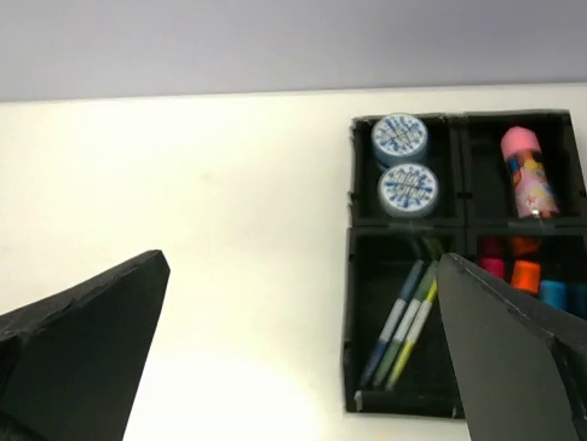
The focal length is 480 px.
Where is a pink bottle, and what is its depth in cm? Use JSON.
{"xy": [534, 199], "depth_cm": 51.5}
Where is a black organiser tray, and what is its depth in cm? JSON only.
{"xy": [381, 255], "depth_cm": 53.8}
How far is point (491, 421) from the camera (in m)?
0.10
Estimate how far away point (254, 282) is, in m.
0.57
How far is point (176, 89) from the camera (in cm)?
72.5
